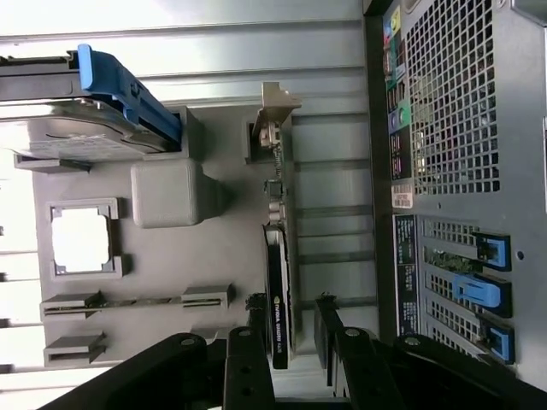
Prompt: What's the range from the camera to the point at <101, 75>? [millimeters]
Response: Looks like 125 millimeters.

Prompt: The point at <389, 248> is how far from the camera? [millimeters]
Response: It's roughly 276 millimeters from the lens.

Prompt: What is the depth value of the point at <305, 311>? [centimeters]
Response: About 29.2 centimeters from the camera.

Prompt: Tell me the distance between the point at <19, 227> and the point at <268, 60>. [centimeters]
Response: approx 26.0 centimeters

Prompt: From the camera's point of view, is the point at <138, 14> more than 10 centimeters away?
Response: Yes.

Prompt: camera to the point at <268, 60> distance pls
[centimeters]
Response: Somewhere near 28.5 centimeters.

